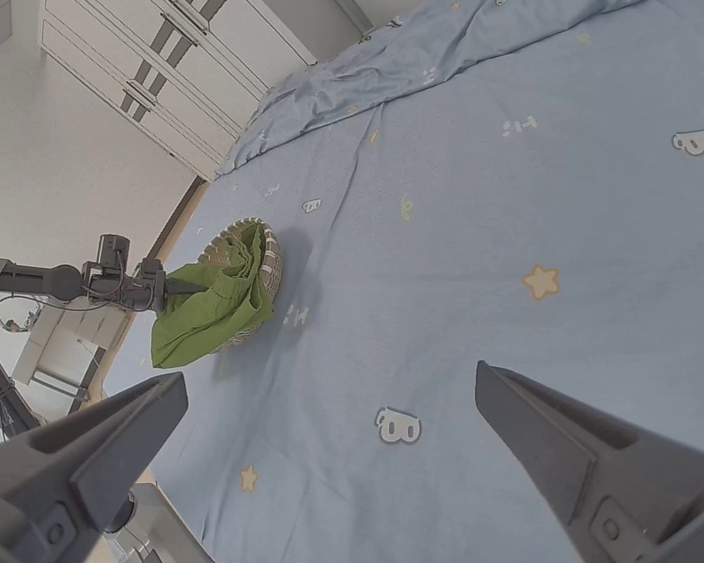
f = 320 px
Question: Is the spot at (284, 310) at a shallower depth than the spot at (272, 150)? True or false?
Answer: True

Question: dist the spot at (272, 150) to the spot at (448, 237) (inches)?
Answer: Close to 31.2 in.

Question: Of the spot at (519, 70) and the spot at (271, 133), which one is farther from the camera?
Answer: Probably the spot at (271, 133).

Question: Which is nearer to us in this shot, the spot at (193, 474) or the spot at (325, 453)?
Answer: Pretty sure it's the spot at (325, 453).

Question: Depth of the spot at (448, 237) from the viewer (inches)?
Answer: Maybe 15.2 in.

